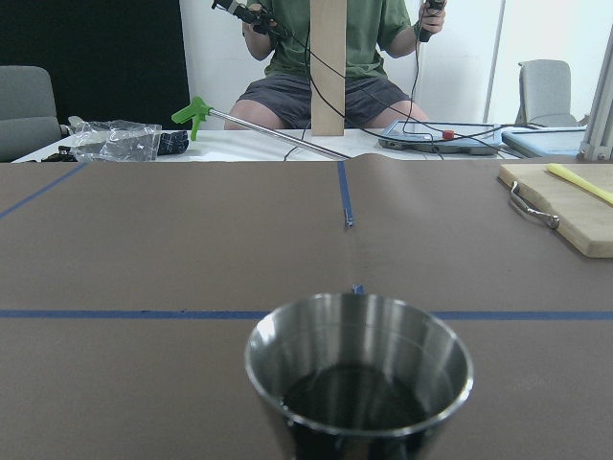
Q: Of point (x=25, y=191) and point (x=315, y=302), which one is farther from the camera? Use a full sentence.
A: Comparing point (x=25, y=191) and point (x=315, y=302), the more distant object is point (x=25, y=191).
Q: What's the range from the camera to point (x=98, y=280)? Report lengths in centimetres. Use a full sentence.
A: The camera sees point (x=98, y=280) at a depth of 38.6 cm.
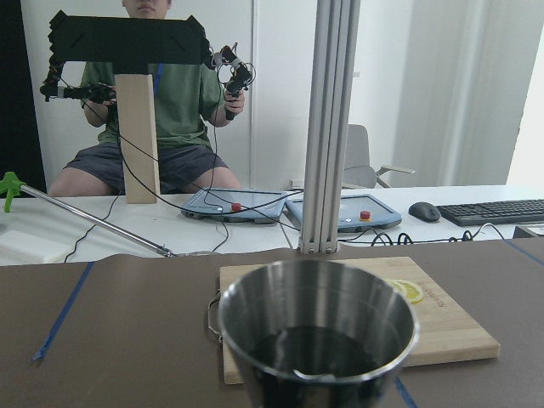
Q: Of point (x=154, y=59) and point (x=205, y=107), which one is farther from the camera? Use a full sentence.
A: Comparing point (x=154, y=59) and point (x=205, y=107), the more distant object is point (x=205, y=107).
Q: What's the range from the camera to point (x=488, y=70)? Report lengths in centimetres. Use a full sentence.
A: The camera sees point (x=488, y=70) at a depth of 234.5 cm.
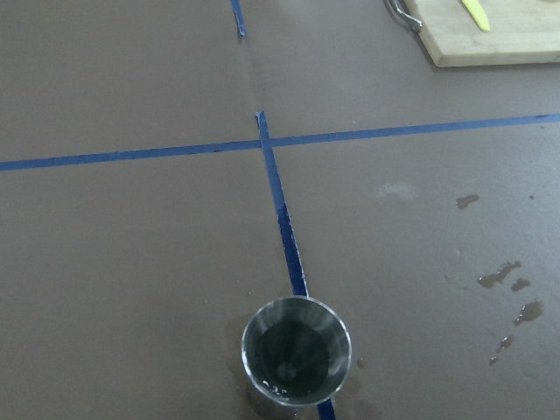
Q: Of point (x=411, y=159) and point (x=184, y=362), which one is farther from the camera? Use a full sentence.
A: Comparing point (x=411, y=159) and point (x=184, y=362), the more distant object is point (x=411, y=159).
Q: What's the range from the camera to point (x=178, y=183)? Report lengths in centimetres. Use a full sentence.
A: The camera sees point (x=178, y=183) at a depth of 35.3 cm.
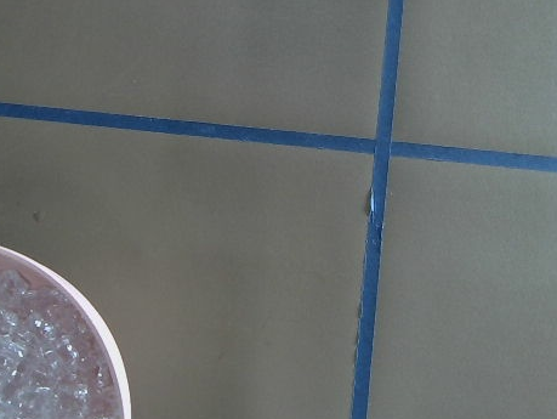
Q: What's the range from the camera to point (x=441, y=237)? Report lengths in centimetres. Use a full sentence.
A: The camera sees point (x=441, y=237) at a depth of 38.9 cm.
